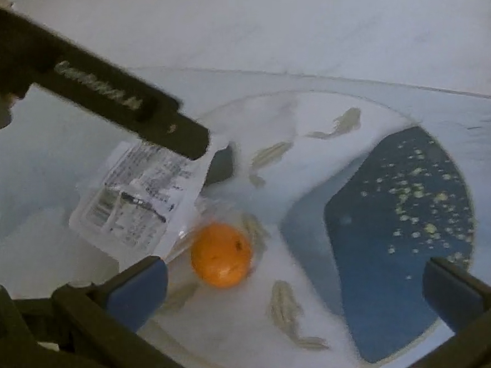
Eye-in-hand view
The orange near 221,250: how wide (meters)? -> 0.034 m
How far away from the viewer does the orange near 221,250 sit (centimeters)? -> 22.0 cm
